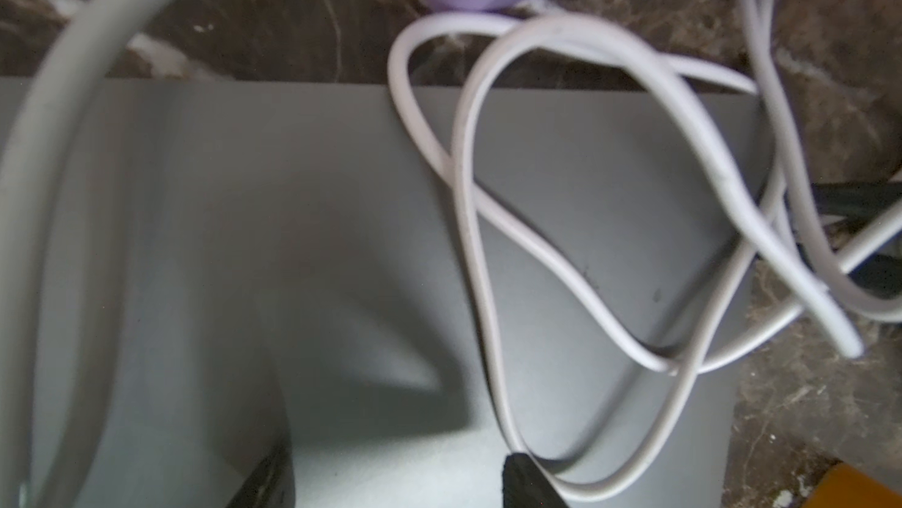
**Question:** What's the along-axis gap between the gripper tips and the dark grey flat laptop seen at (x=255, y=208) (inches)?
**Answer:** About 0.7in.

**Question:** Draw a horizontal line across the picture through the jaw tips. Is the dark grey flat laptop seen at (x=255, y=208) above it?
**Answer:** Yes.

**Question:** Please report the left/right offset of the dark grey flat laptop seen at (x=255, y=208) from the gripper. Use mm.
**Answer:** Looks like 29mm left.

